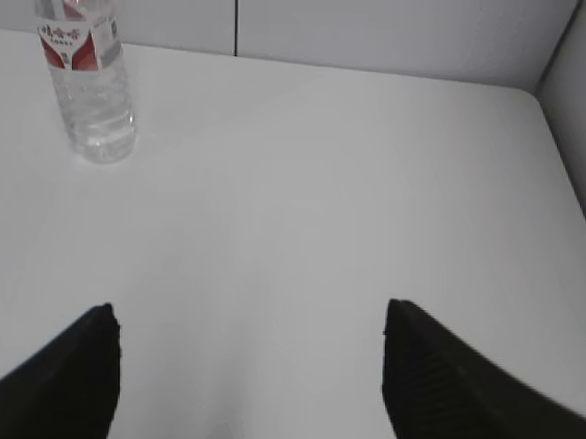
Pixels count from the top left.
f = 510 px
- horizontal and vertical TCP correction for the red-and-white label: left 14.1 centimetres / up 3.5 centimetres
- the red-and-white label axial distance ahead of gripper: 36.8 centimetres
